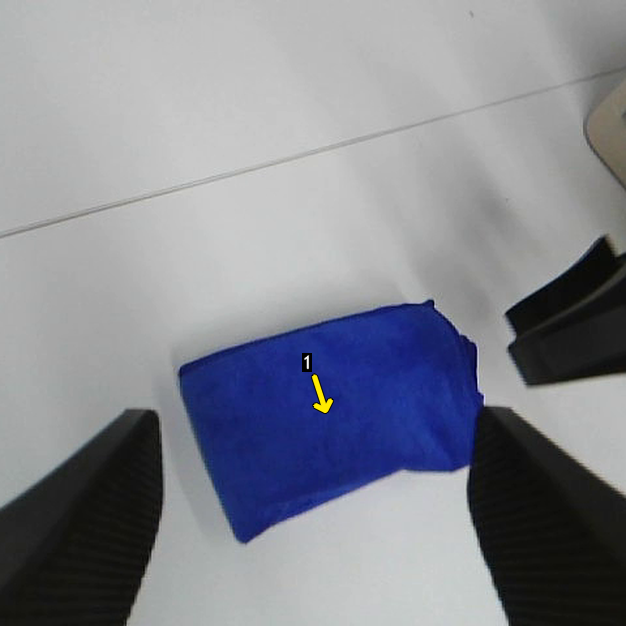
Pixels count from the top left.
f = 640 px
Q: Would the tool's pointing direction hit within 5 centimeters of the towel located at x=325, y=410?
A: No
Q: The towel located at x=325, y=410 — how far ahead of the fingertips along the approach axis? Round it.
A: 22 centimeters
